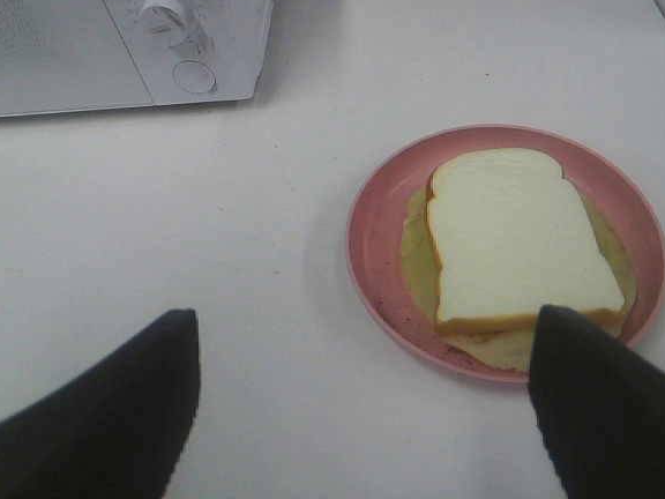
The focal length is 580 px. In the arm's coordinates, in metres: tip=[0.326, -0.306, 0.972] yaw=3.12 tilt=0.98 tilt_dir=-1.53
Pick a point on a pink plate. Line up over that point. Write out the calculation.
Pink plate: at (371, 233)
Where the gripper would land: below the picture
Error right in the picture ≈ -0.011 m
Error up in the picture ≈ 0.183 m
Picture right, in the arm's axes = (cos(yaw), sin(yaw)) = (cos(3.12), sin(3.12)) = (-1.000, 0.022)
Picture up, in the arm's axes = (-sin(yaw), cos(yaw)) = (-0.022, -1.000)
Move = error right · picture right + error up · picture up = -0.011 · (-1.000, 0.022) + 0.183 · (-0.022, -1.000) = (0.007, -0.183) m
Target = tip + move = (0.326, -0.306) + (0.007, -0.183) = (0.333, -0.489) m
Distance to move = √(0.007² + (-0.183)²) = 0.183 m
Lined up before the move (within 0.02 m)? 0.183 ≥ 0.02, so no
